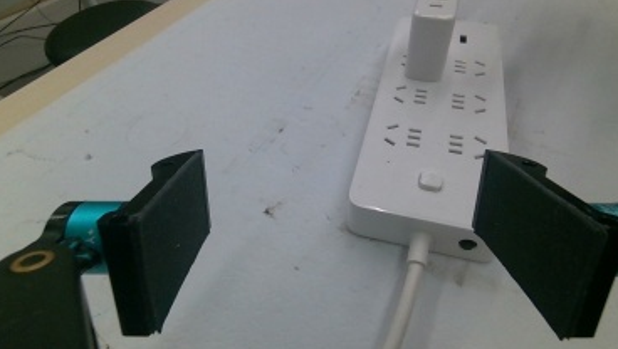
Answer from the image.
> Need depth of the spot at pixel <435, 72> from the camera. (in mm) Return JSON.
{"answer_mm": 261}
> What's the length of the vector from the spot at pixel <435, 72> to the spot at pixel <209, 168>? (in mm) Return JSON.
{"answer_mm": 178}
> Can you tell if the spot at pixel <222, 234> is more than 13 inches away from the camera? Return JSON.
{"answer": false}
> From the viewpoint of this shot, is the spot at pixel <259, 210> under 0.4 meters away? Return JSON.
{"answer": true}
